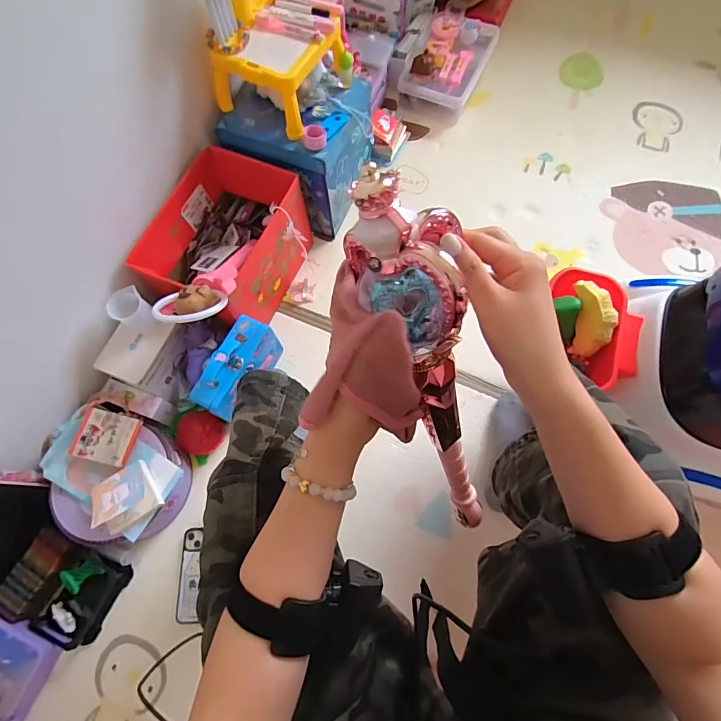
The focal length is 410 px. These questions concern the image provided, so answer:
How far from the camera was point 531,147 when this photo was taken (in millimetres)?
1001

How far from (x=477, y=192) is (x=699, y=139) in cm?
57.7

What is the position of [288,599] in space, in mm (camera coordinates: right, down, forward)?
(-50, 166, 281)

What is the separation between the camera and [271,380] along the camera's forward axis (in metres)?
0.440

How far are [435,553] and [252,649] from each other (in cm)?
51.8

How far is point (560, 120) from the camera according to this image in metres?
1.020

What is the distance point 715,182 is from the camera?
0.974 meters

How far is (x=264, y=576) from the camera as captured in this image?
28.6 centimetres

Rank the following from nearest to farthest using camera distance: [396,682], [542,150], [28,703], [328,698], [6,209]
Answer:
[328,698] → [396,682] → [6,209] → [28,703] → [542,150]

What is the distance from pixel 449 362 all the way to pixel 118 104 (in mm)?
675

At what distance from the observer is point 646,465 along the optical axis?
0.321m

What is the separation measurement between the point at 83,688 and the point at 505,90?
1579mm

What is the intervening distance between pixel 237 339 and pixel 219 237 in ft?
0.833

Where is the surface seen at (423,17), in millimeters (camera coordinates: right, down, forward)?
(161, -881, 1043)

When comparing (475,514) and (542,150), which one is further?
(542,150)

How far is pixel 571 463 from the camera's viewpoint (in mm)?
276

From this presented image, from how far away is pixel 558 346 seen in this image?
251 millimetres

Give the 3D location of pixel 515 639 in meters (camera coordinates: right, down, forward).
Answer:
(0.136, 0.245, 0.356)

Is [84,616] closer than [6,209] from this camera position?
No

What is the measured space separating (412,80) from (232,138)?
549mm

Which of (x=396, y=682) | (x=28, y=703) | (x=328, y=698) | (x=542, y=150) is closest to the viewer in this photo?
(x=328, y=698)

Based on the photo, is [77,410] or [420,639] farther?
[77,410]

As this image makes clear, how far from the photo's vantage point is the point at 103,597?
28.68 inches
